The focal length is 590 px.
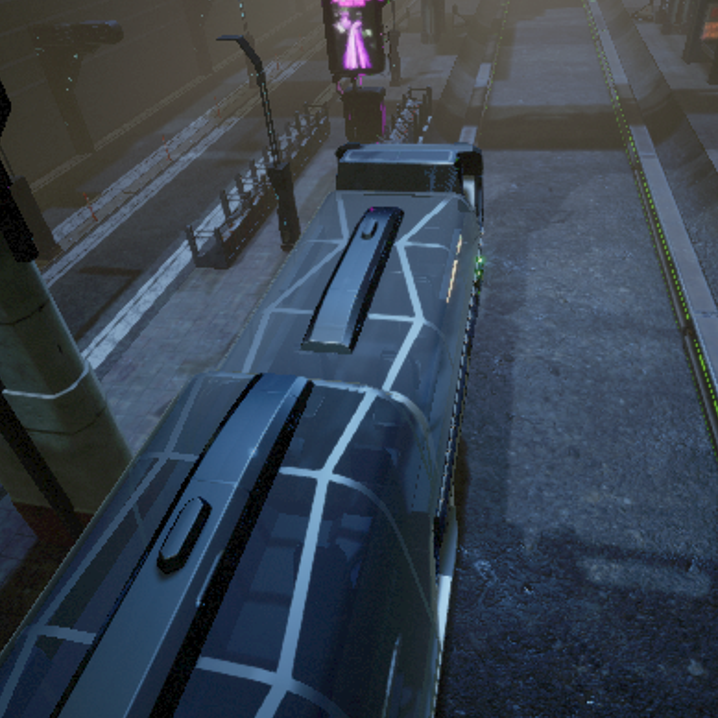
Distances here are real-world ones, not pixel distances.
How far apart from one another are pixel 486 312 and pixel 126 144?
18.6 m

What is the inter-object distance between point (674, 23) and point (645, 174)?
836 inches

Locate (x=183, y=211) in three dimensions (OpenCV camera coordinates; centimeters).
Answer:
(-590, -501, 1988)

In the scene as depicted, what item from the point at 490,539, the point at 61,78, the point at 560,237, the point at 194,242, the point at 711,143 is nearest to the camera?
the point at 490,539

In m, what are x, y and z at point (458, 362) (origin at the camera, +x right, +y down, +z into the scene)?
(1.31, 0.04, 7.75)

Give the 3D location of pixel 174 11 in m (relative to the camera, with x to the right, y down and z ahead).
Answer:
(-9.80, -18.48, 30.93)

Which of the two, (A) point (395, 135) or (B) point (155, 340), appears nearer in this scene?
(B) point (155, 340)

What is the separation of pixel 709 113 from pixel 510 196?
30.3 feet

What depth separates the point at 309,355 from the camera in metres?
7.69

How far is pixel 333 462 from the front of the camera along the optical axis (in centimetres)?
464

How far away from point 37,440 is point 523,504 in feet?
26.8

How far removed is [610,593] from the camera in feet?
31.8

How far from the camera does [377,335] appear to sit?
9.44 m

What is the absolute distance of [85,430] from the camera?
7.92m

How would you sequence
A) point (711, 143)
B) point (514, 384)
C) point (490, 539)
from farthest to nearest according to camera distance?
point (711, 143)
point (514, 384)
point (490, 539)

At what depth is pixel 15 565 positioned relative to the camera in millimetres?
9932

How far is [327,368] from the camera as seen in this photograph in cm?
808

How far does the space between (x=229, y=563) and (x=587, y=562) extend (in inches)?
320

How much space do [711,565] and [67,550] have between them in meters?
10.7

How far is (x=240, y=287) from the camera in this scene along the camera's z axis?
15.9 m

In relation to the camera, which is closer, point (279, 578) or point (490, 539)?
point (279, 578)

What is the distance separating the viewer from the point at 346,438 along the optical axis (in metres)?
4.82

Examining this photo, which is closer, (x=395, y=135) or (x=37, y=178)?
(x=395, y=135)
